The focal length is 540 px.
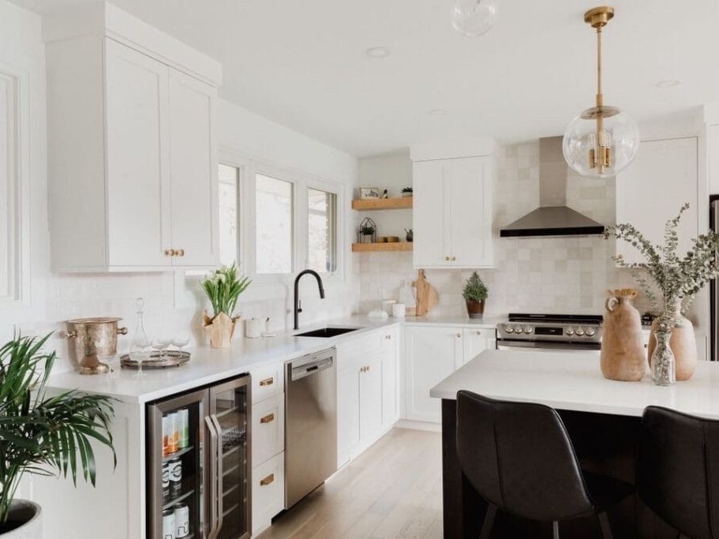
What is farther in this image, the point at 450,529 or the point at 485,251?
the point at 485,251

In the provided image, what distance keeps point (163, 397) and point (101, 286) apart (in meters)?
0.85

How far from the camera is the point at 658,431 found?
1514 mm

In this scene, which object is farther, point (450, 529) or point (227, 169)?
point (227, 169)

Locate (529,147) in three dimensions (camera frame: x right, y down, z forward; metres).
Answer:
(1.50, -1.07, 4.74)

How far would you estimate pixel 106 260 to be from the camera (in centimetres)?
238

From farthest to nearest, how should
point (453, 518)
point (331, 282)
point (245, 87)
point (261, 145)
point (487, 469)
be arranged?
point (331, 282)
point (261, 145)
point (245, 87)
point (453, 518)
point (487, 469)

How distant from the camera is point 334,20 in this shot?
2.44 meters

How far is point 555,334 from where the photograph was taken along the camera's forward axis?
4.06 m

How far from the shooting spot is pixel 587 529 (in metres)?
2.10

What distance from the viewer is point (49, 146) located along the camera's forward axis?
8.10 ft

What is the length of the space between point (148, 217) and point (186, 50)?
864 millimetres

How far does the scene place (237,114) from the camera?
3.68m

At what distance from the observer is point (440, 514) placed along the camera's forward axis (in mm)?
3006

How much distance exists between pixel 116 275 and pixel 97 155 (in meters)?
0.69

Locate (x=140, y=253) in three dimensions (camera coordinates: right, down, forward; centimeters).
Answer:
(-101, -7, 254)

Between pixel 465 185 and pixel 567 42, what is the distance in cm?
206

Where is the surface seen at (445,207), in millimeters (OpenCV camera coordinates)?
(753, -537, 4723)

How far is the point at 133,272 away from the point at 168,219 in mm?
359

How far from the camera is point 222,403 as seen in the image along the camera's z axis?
2.50m

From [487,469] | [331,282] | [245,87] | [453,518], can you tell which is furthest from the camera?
[331,282]

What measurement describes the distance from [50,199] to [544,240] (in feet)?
12.4

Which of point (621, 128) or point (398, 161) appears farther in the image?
point (398, 161)
